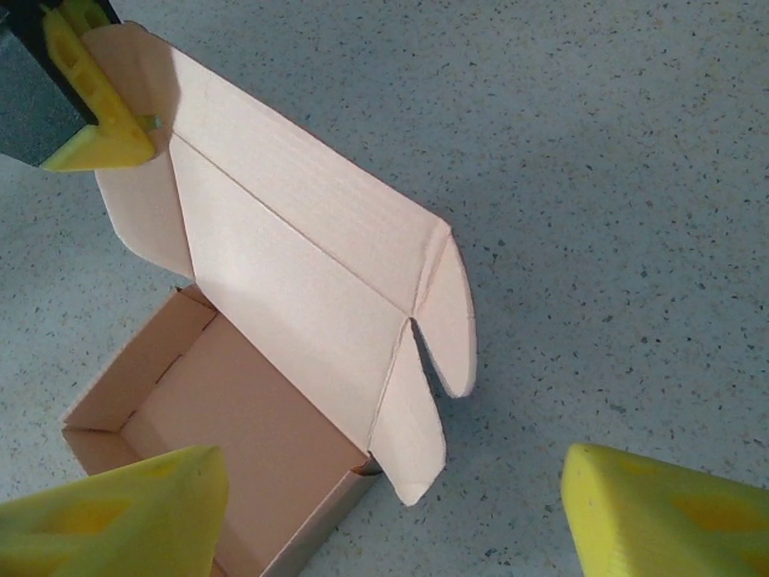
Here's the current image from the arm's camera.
Query: The gripper tips — how far from the paper box near (284, 361)? In inches, please.
Result: 6.1 inches
